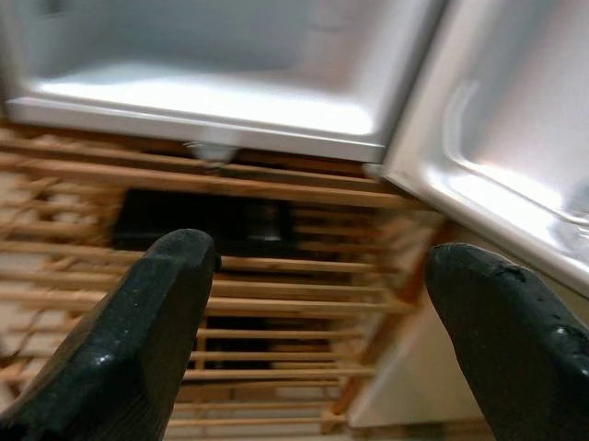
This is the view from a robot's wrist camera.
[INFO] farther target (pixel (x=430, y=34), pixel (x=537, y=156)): Pixel (x=430, y=34)
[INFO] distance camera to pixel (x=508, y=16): 25 cm
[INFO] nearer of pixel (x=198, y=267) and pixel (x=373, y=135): Pixel (x=198, y=267)
